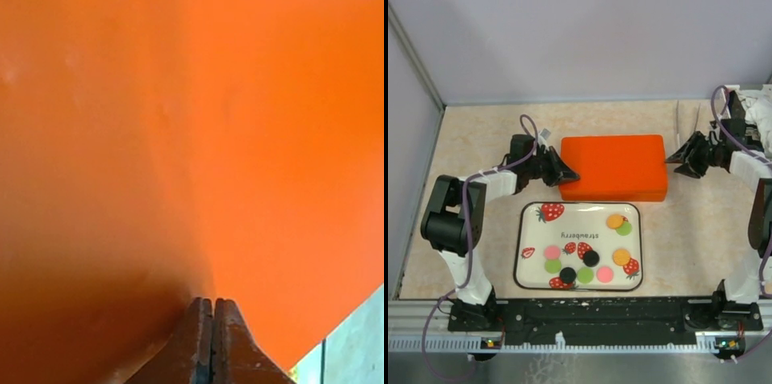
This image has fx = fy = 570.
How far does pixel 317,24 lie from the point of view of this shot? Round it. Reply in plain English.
Depth: 17 cm.
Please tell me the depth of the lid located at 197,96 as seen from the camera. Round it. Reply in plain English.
Roughly 14 cm.
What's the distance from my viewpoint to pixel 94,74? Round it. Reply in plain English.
I'd estimate 11 cm.
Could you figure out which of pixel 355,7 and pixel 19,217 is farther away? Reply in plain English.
Pixel 355,7 is more distant.
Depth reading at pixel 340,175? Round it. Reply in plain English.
Depth: 20 cm.
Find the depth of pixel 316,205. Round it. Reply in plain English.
19 cm from the camera.
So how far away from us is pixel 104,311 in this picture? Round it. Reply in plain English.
12 cm from the camera.
